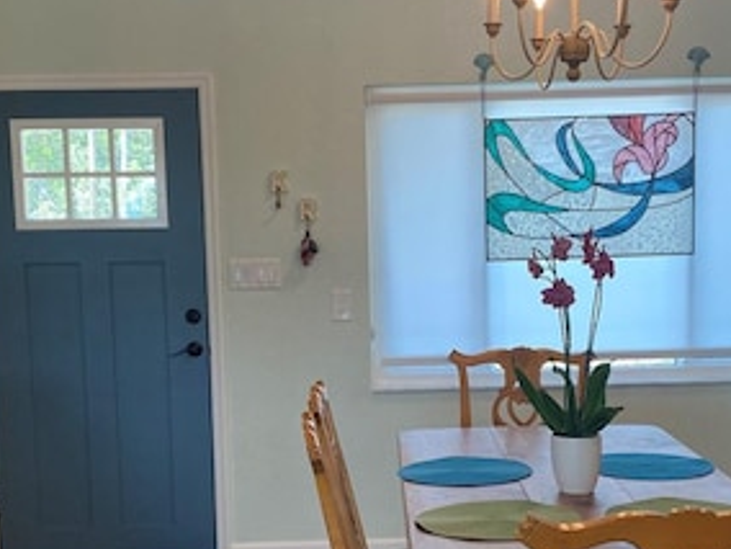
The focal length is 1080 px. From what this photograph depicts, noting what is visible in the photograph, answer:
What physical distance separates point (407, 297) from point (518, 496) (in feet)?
6.68

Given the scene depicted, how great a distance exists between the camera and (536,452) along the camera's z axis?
3047 millimetres

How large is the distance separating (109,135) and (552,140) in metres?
1.77

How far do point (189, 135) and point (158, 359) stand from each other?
906mm

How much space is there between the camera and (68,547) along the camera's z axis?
451cm

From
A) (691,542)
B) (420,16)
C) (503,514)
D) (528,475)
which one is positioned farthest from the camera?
(420,16)

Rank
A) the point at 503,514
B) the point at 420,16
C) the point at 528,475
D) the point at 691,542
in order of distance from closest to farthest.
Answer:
the point at 691,542, the point at 503,514, the point at 528,475, the point at 420,16

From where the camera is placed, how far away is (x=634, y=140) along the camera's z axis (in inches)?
174

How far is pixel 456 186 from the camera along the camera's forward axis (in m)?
4.48

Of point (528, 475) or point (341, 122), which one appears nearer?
point (528, 475)

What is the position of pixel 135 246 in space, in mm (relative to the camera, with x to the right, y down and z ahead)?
(-919, -106, 4439)

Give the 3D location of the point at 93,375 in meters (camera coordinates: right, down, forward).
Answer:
(-1.10, 0.41, 4.45)

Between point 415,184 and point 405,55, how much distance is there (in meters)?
0.51

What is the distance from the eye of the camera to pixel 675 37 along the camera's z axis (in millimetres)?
4359

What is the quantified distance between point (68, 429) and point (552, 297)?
2.64 meters

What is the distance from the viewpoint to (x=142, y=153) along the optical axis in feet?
14.6

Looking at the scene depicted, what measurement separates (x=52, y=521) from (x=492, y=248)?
7.03ft

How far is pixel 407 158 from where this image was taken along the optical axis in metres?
4.48

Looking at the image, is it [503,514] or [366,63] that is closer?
[503,514]

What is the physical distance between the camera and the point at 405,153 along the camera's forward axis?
4.49 m

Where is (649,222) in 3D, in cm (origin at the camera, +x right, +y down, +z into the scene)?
(116, -21, 441)

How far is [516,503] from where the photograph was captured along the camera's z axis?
2409mm

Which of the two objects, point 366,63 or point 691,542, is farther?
point 366,63
